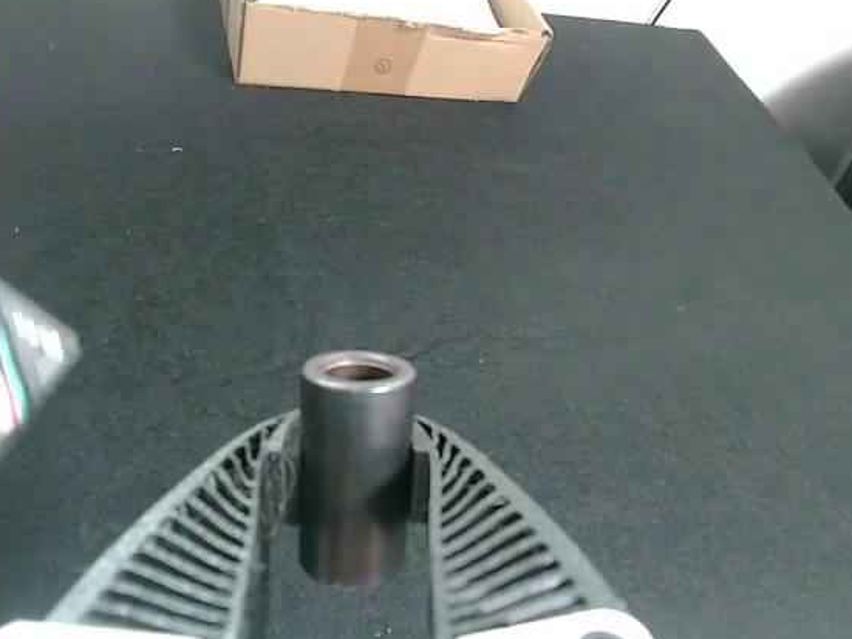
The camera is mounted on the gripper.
1. Please tell me the depth of the upright sleeve as seen from the camera.
0.115 m
2. Does the upright sleeve measure less than 0.04 m from side to side? True or false?
True
3. Give an estimate of the overall length of the upright sleeve.
0.041 m
